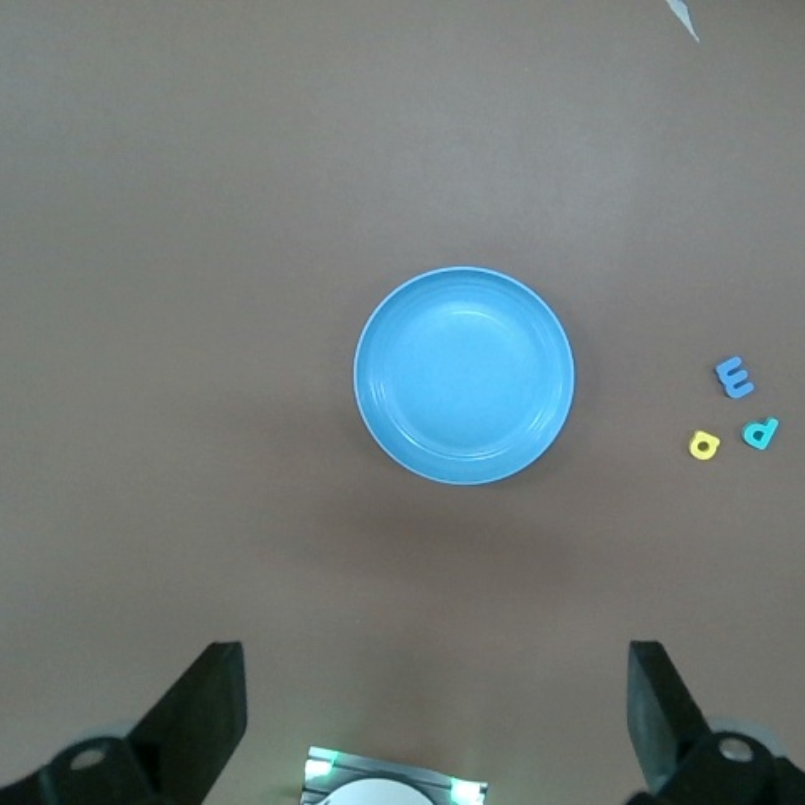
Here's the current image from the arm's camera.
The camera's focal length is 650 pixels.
Forward distance along the gripper's pointing direction, fingertips to the blue plate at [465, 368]? Reply in plain English.
Answer: Close to 0.442 meters.
Going by the picture from the wrist, should the gripper shift up or shift down to point at the blue plate? Reply in plain English.
Answer: Looks like up.
